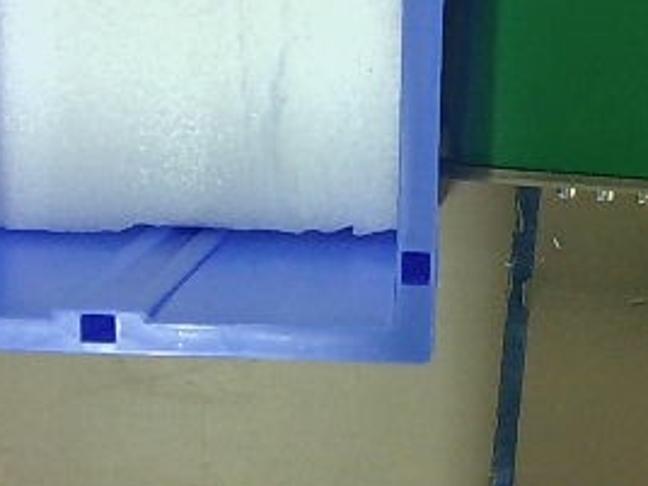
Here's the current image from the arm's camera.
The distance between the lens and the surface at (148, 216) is 43cm.
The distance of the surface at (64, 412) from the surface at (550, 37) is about 26cm.
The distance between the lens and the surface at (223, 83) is 42cm.
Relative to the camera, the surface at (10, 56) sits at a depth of 42cm.
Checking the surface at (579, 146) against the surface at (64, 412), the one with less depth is the surface at (579, 146).
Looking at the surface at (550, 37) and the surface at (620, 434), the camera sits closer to the surface at (550, 37).
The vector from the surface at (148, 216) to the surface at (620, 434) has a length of 22cm.
